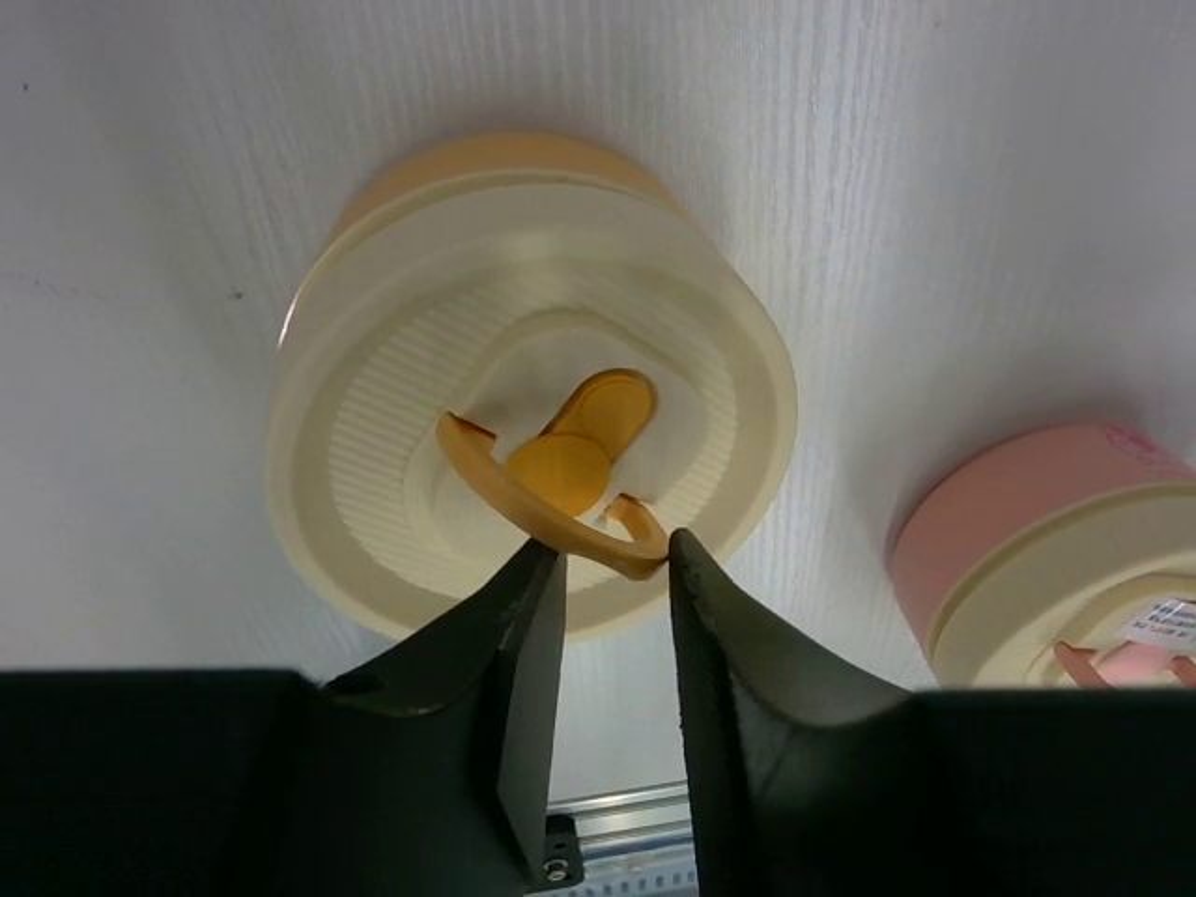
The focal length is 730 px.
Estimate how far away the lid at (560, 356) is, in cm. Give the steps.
Actual size ≈ 9.8 cm
Edges: (270, 427), (762, 307)
Apparent size = √((762 - 270)² + (427 - 307)²) = 506 px
Distance = focal length · actual size / apparent size = 730 · 9.8 / 506 = 14.1 cm
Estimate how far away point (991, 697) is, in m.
0.033
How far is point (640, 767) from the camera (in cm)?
37.4
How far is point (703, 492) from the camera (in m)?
0.174
